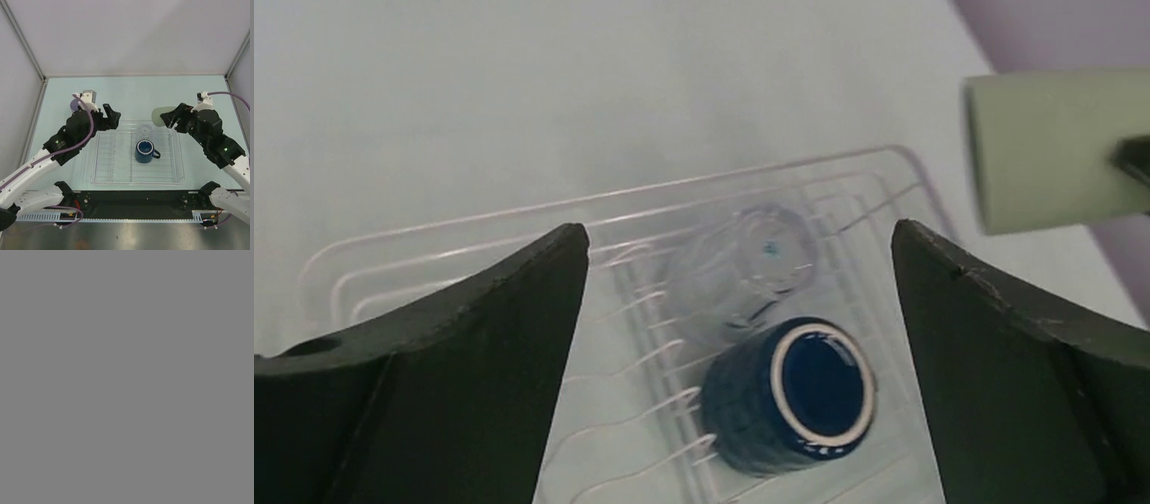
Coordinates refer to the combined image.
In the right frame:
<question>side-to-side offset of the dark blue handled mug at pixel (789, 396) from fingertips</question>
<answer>Close to 2.7 centimetres to the right.</answer>
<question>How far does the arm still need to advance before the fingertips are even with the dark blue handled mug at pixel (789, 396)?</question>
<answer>That'd be 3.0 centimetres.</answer>
